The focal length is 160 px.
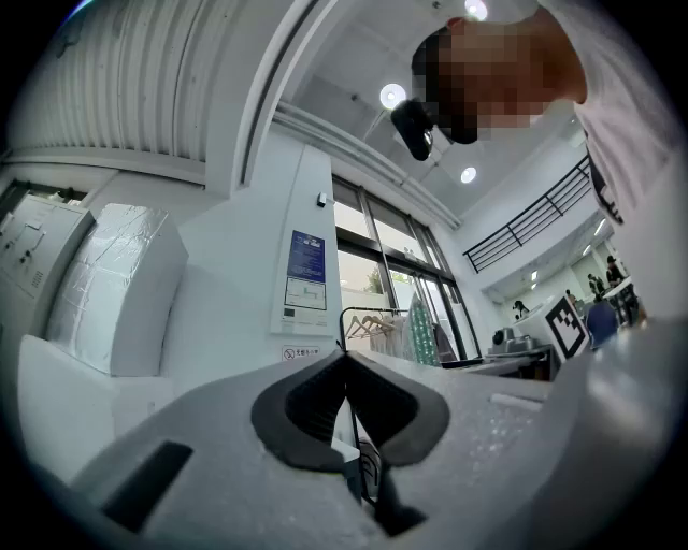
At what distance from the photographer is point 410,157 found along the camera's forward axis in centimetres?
360.2

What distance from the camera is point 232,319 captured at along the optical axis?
0.830 m

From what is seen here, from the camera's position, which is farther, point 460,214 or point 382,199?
point 460,214

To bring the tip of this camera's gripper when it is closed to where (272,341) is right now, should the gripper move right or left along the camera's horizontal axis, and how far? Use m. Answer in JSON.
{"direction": "left", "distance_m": 0.438}

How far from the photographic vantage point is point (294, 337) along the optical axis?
38.34 inches

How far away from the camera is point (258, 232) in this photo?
1.221 m

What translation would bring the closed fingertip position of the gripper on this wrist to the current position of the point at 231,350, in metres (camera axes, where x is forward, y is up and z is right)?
(0.633, -0.388, -0.626)

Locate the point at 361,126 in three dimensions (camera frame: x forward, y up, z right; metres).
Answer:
(2.982, 3.327, 0.416)

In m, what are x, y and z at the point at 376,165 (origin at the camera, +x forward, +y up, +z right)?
(3.424, 2.500, 0.787)

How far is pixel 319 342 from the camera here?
1047 millimetres

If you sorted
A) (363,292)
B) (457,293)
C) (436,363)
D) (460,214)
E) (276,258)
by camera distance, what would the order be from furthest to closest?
(460,214) → (457,293) → (363,292) → (276,258) → (436,363)

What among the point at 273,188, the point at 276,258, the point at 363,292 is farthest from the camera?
the point at 363,292

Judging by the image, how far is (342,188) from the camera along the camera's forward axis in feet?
10.873

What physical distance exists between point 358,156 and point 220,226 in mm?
3337

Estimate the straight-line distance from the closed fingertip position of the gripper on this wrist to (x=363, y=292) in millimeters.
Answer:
1867

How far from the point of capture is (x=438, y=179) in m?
4.088

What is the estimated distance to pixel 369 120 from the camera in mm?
2902

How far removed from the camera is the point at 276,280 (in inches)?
42.36

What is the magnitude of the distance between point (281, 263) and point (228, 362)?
73.5 cm

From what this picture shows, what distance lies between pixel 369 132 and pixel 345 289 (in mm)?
3697

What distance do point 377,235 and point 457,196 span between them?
13.373 ft

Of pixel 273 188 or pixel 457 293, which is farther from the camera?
pixel 457 293

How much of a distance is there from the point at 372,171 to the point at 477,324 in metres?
4.512

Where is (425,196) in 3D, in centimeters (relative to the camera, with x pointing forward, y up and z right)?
(424.1, 221.3, 239.6)

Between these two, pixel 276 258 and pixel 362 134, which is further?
pixel 362 134

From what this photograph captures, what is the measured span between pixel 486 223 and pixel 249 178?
570.7 cm

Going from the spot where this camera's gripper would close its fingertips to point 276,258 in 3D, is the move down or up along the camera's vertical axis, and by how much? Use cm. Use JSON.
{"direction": "up", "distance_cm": 15.3}
